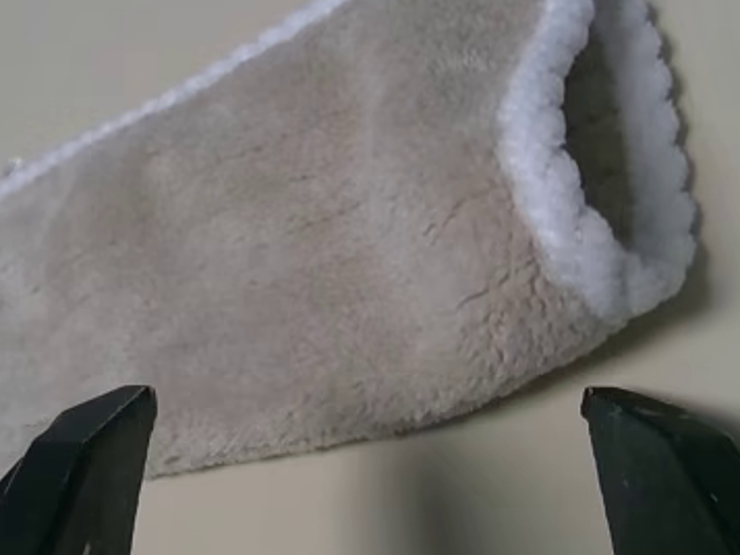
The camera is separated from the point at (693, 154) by 14.6 cm.
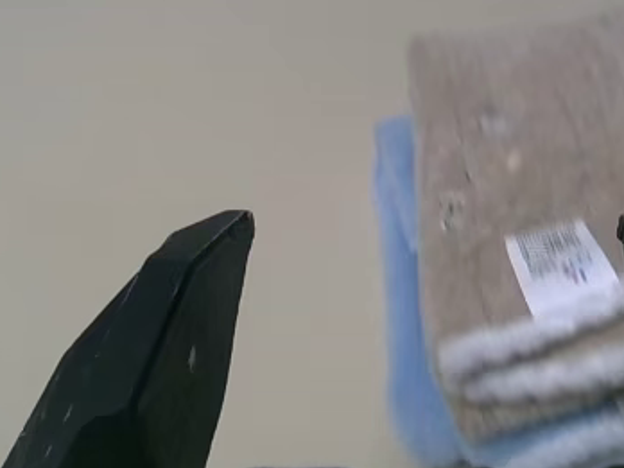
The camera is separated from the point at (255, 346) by 29.5 cm.
